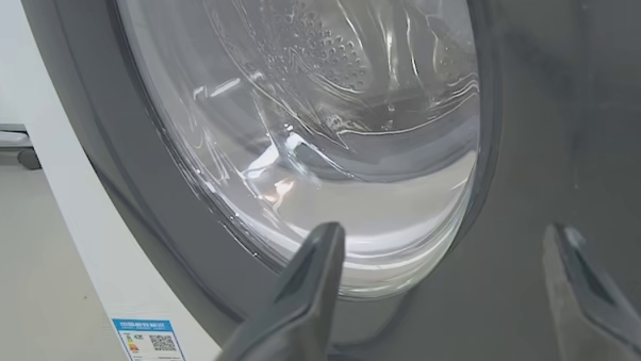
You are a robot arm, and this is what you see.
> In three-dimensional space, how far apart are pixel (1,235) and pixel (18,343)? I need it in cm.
30.8 centimeters
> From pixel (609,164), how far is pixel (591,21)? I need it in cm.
3.9 centimeters
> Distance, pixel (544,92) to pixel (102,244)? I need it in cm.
50.1 centimeters
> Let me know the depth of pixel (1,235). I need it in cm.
104.7 centimeters
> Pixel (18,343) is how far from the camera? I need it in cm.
80.5 centimeters
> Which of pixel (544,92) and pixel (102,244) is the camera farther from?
Pixel (102,244)
